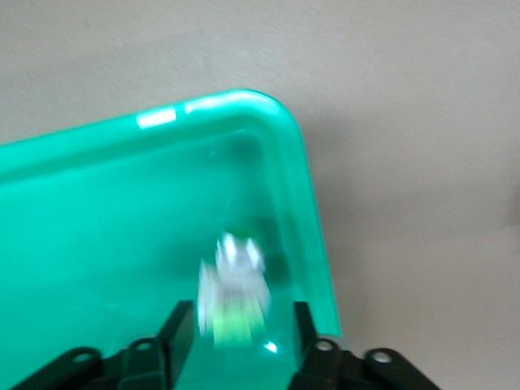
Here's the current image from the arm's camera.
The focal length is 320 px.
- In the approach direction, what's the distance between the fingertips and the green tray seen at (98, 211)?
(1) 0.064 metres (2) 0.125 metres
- 1
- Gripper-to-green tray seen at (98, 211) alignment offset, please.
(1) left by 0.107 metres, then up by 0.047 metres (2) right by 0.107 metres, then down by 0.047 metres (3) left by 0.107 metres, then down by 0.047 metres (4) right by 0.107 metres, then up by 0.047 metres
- 1
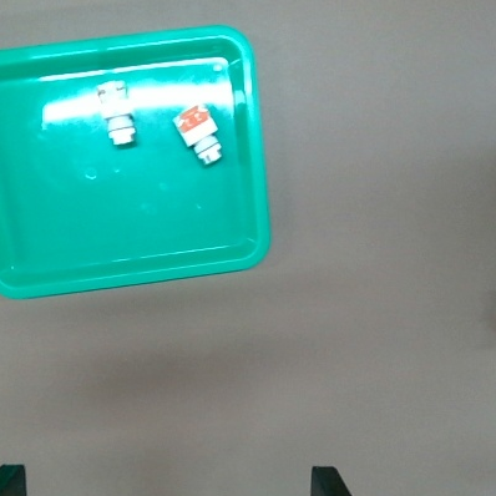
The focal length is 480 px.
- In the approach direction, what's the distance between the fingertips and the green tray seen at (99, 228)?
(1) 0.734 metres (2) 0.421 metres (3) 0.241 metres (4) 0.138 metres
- 2
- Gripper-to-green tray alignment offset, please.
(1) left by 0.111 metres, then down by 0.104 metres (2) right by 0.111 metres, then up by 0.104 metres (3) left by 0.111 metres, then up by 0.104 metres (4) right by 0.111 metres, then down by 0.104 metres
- 3
